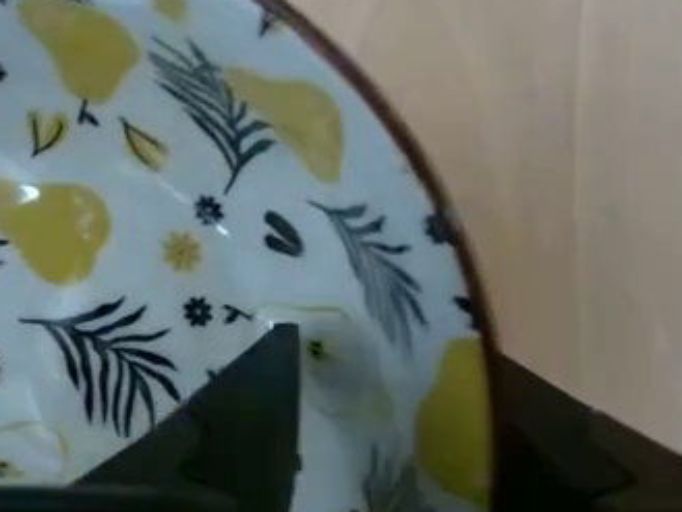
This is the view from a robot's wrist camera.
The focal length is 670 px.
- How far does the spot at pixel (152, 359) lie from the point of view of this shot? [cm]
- 12 cm
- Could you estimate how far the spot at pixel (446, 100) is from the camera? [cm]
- 13 cm
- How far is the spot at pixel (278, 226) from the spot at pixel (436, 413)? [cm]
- 4 cm
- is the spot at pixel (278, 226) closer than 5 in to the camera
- yes
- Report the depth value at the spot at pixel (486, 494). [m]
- 0.08 m
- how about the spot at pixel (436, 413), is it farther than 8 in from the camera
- no
